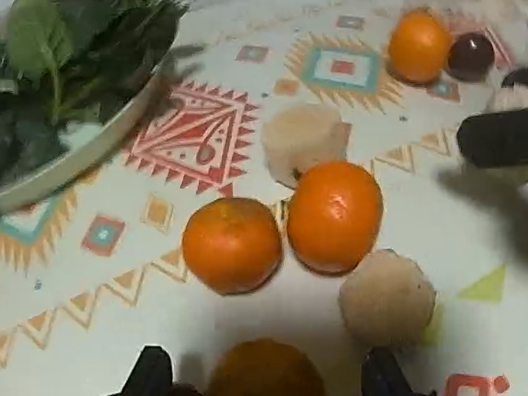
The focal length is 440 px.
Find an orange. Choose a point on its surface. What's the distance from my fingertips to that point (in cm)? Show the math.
Where the fingertips would meet: pixel (266, 357), depth ≈ 13.1 cm
Orange: pixel (338, 204), depth ≈ 13.4 cm
Forward = object depth - fingertip depth = 13.4 - 13.1 = 0.3 cm
Right of the fingertips ≈ 2.2 cm
Down from the fingertips ≈ -4.6 cm
Distance = √(forward² + right² + down²) = √(0.3² + 2.2² + (-4.6)²) = 5.1 cm
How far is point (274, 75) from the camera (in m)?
0.233
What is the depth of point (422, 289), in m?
0.131
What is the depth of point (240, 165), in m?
0.195
